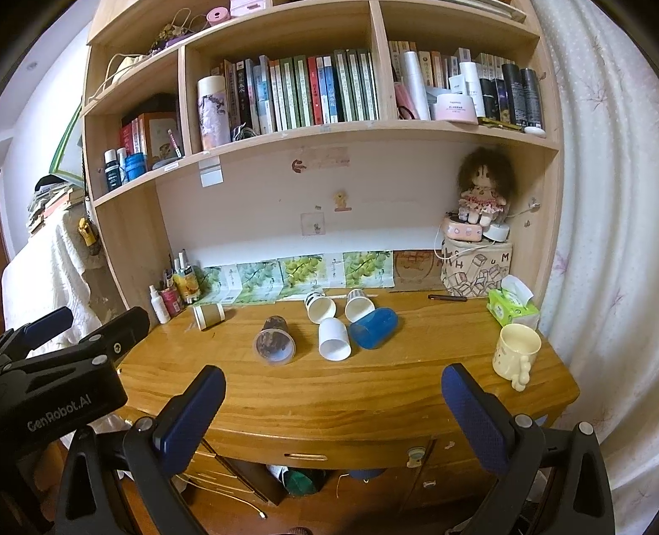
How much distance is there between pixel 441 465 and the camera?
0.398m

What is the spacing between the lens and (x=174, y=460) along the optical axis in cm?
5.2

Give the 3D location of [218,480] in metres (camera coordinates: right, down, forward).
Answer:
(-0.387, 0.705, 0.591)

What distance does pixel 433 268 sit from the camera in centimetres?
80.0

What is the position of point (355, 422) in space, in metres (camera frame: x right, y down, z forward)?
(0.044, 0.256, 0.375)

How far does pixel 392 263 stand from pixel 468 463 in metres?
0.624

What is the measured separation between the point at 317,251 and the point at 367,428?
22.11 inches

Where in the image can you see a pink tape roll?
(217, 15)

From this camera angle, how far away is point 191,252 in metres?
0.855

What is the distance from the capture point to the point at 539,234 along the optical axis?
0.479 meters

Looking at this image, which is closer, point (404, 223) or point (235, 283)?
point (404, 223)

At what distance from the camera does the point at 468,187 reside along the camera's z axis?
2.126 feet

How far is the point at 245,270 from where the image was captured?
34.03 inches

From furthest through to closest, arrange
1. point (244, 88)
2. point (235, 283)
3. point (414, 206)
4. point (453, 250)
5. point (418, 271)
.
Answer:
point (235, 283), point (418, 271), point (414, 206), point (453, 250), point (244, 88)

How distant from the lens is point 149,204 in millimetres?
729

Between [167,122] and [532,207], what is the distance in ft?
3.494

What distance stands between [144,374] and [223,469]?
1.108 feet

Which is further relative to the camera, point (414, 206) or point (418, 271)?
point (418, 271)
